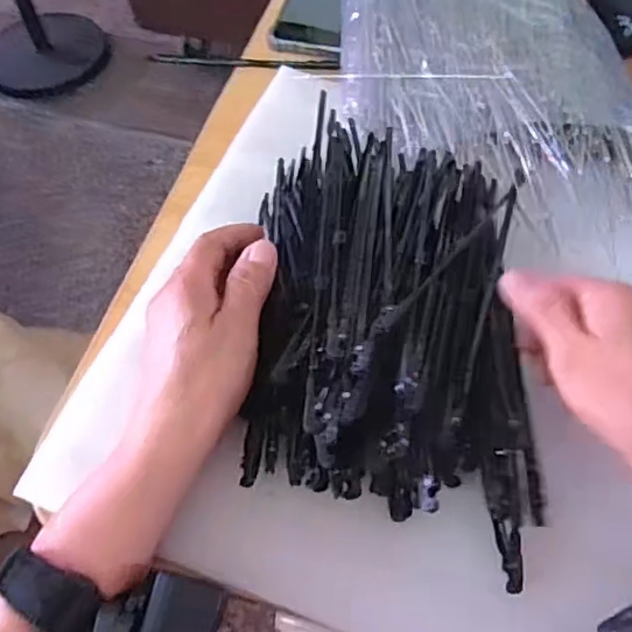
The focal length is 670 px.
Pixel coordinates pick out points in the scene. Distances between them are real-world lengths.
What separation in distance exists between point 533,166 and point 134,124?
51.18 inches

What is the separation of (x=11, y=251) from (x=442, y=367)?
4.133 ft

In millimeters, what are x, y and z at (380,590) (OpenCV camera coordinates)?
(33, 140, 340)

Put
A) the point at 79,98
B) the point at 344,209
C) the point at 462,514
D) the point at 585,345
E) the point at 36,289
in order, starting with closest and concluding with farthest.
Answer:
the point at 585,345
the point at 462,514
the point at 344,209
the point at 36,289
the point at 79,98

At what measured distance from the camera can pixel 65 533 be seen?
0.302m

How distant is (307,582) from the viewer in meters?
0.341

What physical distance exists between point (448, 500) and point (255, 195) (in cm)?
24.5

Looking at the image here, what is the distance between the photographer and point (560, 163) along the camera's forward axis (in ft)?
1.407

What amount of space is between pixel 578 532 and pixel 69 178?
141.9 cm

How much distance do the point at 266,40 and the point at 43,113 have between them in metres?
1.177

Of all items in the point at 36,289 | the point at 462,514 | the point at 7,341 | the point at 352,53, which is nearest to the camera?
the point at 462,514

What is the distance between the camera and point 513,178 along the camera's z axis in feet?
1.387

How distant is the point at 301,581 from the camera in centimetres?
34.1

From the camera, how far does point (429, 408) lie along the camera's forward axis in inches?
13.19

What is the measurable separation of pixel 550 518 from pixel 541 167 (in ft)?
0.720

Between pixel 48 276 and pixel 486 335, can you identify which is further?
pixel 48 276

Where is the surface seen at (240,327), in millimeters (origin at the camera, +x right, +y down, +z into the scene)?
(-38, 6, 338)

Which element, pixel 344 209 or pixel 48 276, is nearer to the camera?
pixel 344 209

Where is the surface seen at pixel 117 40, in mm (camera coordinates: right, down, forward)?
(-478, -663, 1608)

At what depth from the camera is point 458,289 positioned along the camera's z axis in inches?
14.60

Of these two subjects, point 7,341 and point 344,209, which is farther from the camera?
point 7,341

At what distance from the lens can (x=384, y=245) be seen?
1.216ft

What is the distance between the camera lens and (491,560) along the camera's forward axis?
337 millimetres
